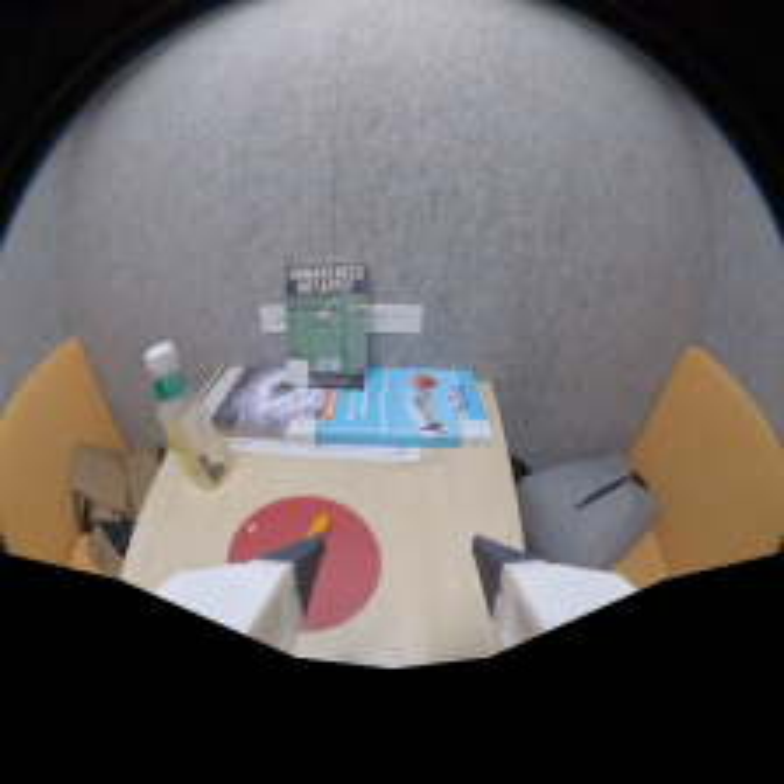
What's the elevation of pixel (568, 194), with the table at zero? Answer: roughly 39.0cm
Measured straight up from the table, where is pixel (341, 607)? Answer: roughly 0.0cm
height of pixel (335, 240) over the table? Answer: roughly 26.4cm
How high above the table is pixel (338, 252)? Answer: roughly 24.2cm
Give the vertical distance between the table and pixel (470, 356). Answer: roughly 5.5cm
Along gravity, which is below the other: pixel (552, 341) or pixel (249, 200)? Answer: pixel (552, 341)
